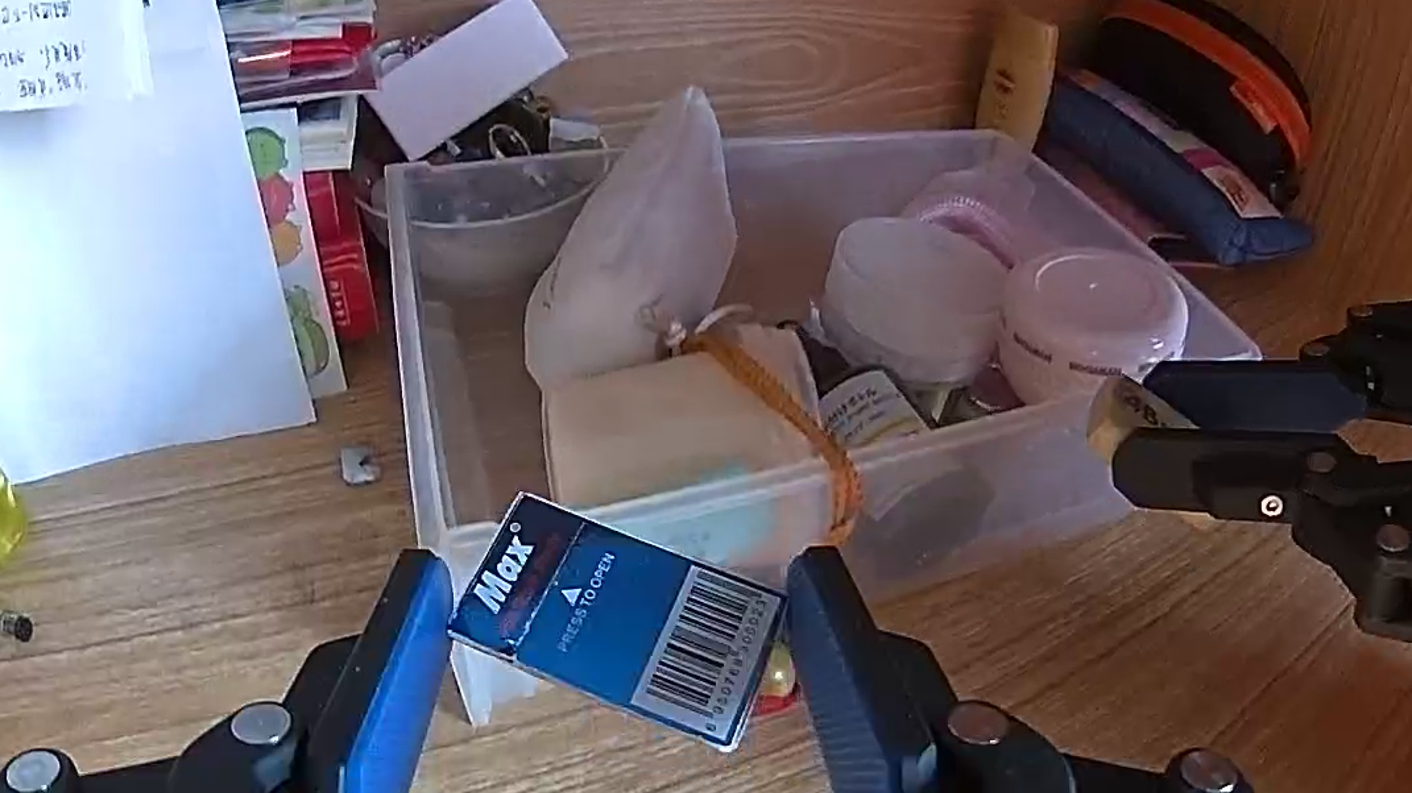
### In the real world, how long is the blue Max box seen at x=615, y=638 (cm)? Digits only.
4.6

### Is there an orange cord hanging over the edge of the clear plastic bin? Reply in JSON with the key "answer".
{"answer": "yes"}

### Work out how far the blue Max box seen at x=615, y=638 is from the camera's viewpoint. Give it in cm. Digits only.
11.5

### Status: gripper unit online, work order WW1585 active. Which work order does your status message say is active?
The active work order is WW1585.

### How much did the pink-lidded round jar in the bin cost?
Can't tell from the photo.

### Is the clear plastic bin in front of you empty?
No, the bin has several things in it.

